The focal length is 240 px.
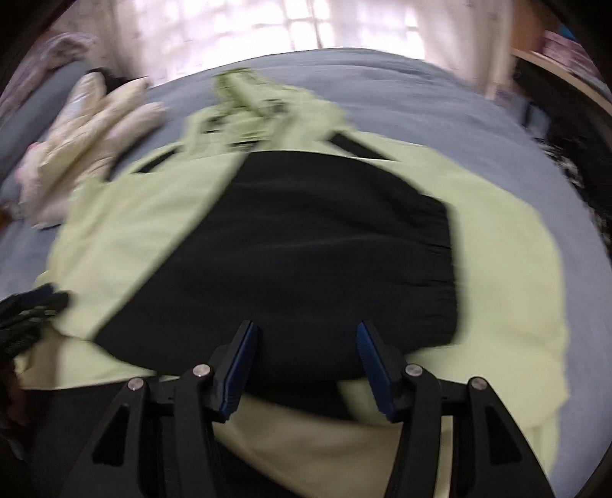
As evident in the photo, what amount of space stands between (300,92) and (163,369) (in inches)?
15.02

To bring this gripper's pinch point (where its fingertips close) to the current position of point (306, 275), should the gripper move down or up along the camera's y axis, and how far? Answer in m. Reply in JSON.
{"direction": "up", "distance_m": 0.029}

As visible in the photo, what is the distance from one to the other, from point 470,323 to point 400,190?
0.11m

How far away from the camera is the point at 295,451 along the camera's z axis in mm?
91

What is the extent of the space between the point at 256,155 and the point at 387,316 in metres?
0.18

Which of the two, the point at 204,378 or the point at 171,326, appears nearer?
the point at 204,378

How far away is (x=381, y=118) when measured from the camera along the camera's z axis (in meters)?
0.27

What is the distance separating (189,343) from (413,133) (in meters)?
0.32

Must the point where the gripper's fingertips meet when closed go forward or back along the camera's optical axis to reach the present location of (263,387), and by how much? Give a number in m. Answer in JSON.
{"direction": "back", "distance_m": 0.021}

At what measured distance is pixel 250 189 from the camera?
0.588ft

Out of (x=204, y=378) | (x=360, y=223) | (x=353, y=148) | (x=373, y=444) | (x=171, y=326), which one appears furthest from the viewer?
(x=353, y=148)

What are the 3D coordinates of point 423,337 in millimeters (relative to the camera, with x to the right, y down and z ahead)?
(63, 41, 112)

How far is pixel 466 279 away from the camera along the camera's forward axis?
131mm

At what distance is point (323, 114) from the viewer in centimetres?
23.9

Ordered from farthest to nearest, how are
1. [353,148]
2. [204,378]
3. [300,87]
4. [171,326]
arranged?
[300,87], [353,148], [171,326], [204,378]

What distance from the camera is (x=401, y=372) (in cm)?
7.3

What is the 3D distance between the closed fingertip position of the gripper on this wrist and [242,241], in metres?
0.07

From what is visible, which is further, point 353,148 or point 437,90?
point 437,90

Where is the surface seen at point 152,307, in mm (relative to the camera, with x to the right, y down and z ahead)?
(-106, 31, 133)

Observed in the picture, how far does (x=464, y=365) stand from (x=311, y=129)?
0.834 ft

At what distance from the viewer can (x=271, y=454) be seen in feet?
0.30

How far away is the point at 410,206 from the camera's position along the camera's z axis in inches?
6.29

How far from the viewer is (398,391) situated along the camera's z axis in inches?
2.64

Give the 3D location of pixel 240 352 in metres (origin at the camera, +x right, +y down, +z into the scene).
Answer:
(-0.028, 0.037, 0.089)

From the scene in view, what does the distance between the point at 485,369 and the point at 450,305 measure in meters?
0.05

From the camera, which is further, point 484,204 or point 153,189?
point 153,189

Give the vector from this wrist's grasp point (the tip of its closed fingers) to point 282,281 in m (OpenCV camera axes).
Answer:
(-0.016, -0.025, 0.006)
